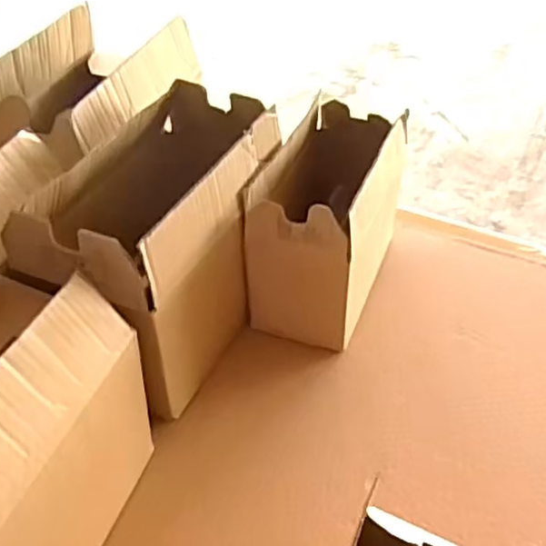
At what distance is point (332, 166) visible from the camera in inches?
29.15

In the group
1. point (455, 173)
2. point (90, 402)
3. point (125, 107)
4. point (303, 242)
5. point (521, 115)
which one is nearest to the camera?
point (90, 402)

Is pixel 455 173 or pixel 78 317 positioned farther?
pixel 455 173

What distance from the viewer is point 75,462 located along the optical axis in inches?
18.48

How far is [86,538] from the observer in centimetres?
52.7

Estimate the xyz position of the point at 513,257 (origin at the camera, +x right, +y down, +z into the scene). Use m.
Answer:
(0.290, -0.019, 0.783)

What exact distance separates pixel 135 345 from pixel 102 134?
0.231 meters

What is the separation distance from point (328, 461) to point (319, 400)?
2.64 inches

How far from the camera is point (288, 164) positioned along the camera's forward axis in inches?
25.86

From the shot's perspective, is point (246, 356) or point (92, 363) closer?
point (92, 363)

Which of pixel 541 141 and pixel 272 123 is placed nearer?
pixel 272 123

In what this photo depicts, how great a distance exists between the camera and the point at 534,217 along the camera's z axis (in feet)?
6.636

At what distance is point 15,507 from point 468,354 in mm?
453

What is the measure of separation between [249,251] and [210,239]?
67mm

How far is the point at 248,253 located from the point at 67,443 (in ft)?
0.817

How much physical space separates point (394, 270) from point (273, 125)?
24.2 cm

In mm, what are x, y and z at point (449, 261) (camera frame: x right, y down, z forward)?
(210, -14, 780)

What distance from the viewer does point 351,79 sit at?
2668mm

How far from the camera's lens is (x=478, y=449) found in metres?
0.606

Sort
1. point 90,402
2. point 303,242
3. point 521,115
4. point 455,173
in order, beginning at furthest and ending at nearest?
point 521,115 → point 455,173 → point 303,242 → point 90,402

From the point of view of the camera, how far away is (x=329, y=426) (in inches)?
24.56

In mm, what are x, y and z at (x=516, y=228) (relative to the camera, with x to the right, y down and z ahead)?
(757, -139, 2024)

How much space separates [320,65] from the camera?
8.766 ft
